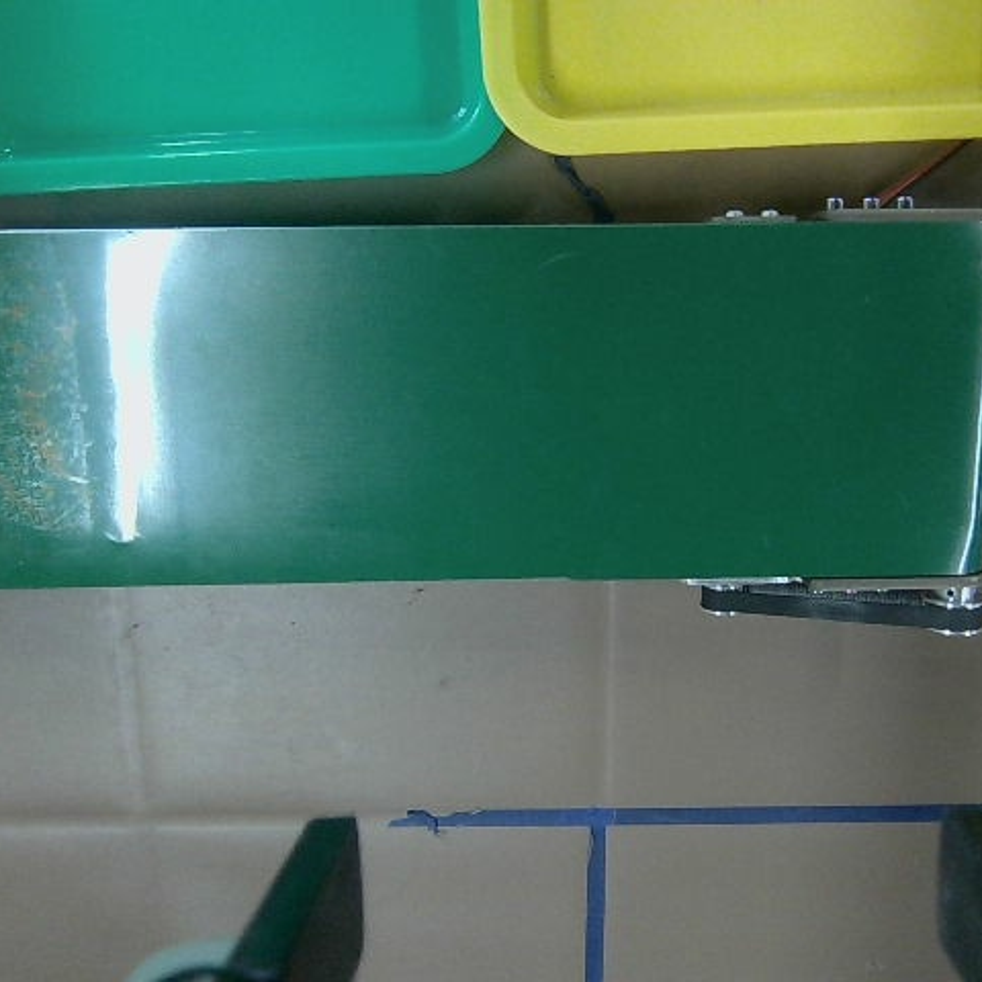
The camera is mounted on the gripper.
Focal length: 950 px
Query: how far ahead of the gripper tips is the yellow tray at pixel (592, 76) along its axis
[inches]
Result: Around 11.3 in
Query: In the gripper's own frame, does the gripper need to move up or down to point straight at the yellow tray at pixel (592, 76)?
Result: Up
